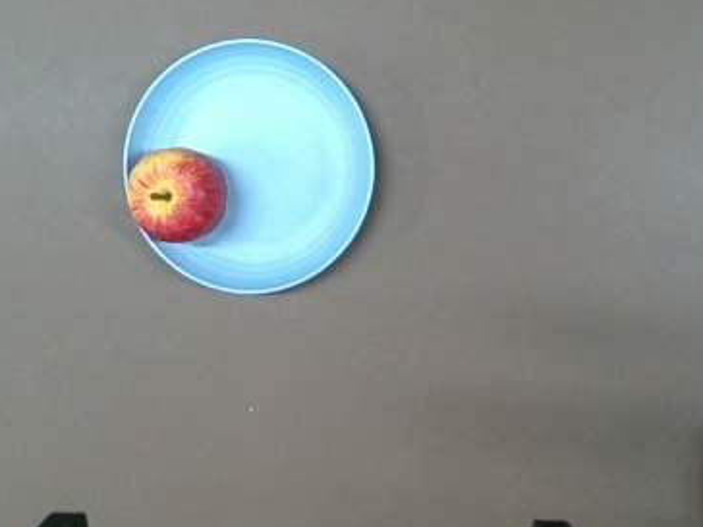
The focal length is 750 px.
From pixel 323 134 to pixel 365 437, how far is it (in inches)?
9.96

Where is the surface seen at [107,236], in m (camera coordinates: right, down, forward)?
(-0.202, -0.022, 0.622)

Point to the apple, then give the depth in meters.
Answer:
(174, 192), 0.561 meters

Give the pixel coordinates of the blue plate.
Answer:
[284, 147]

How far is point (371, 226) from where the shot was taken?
2.009ft

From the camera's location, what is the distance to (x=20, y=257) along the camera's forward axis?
62.6 cm

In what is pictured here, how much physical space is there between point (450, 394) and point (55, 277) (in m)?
0.34

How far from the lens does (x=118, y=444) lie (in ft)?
2.09

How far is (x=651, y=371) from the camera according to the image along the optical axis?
612mm

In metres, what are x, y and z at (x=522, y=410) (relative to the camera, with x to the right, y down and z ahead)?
(0.142, 0.122, 0.619)

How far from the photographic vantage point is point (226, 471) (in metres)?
0.63

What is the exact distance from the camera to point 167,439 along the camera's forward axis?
634 mm

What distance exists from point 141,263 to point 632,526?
18.40 inches

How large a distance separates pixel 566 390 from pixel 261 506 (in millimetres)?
276

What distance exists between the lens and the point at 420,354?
2.030 feet

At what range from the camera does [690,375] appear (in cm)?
61.1
